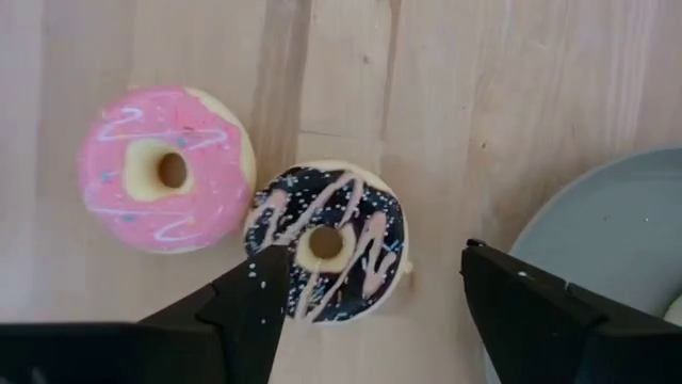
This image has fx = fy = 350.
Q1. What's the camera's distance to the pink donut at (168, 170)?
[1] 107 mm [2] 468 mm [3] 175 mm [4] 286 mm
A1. [3] 175 mm

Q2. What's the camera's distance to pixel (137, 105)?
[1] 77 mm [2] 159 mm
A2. [2] 159 mm

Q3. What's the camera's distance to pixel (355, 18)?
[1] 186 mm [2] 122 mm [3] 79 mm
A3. [1] 186 mm

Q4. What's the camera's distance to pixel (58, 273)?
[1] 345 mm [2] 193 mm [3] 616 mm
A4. [2] 193 mm

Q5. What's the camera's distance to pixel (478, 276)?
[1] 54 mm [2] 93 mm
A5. [2] 93 mm

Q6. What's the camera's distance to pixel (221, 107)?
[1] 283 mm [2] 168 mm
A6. [2] 168 mm

